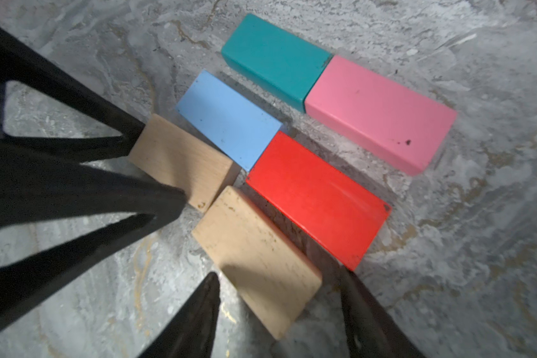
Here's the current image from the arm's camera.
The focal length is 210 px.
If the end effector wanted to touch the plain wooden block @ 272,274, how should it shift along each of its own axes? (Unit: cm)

It's 0cm left, 1cm up and 0cm back.

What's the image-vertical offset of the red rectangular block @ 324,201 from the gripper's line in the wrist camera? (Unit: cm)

Target offset 3cm up.

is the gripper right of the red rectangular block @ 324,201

Nope.

